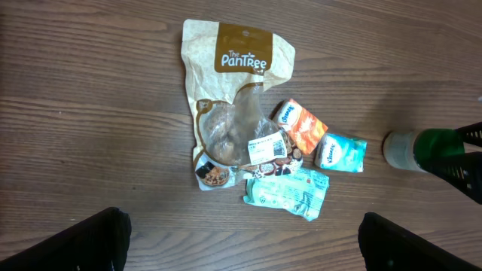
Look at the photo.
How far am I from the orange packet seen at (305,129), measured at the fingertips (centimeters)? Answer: It measures 27.5 centimeters.
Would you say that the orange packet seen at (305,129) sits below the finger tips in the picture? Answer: No.
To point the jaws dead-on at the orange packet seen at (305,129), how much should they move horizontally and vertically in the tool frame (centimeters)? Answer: Go 9.1 centimeters right and 7.3 centimeters down.
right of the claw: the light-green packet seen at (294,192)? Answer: Yes.
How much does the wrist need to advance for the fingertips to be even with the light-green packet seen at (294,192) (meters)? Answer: Roughly 0.205 meters.
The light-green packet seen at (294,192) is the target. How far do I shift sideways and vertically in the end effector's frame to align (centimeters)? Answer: It's 7.4 centimeters right and 15.1 centimeters down.
